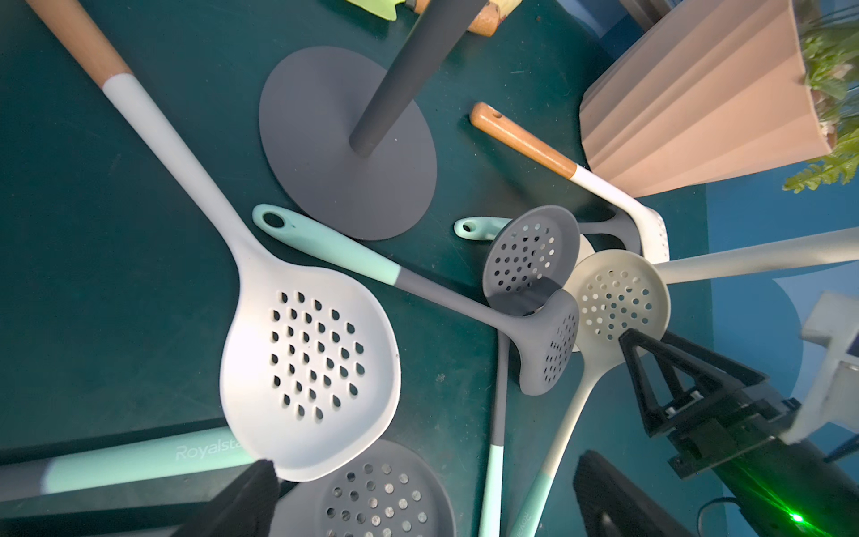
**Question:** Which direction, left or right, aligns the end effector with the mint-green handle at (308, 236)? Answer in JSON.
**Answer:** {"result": "left"}

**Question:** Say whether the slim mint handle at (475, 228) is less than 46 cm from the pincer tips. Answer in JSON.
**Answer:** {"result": true}

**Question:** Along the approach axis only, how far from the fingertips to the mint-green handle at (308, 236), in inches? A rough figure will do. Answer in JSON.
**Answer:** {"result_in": 5}

